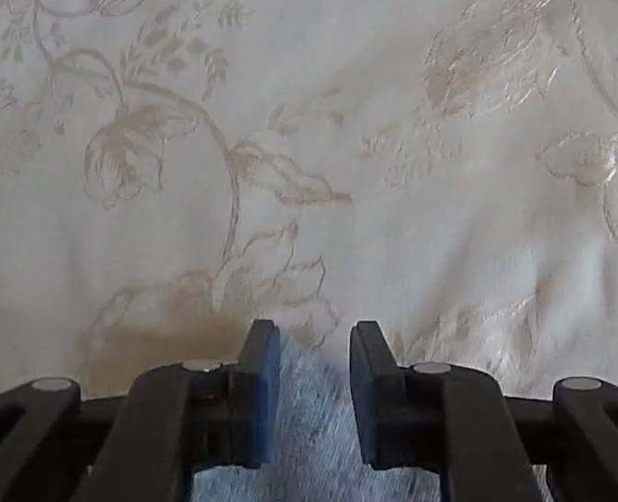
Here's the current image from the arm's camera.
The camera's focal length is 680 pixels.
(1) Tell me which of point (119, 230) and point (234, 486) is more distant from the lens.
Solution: point (119, 230)
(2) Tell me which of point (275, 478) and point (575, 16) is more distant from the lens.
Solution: point (575, 16)
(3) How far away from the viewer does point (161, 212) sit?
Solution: 275 millimetres
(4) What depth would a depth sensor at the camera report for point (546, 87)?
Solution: 245 millimetres
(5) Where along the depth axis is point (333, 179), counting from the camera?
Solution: 257 millimetres
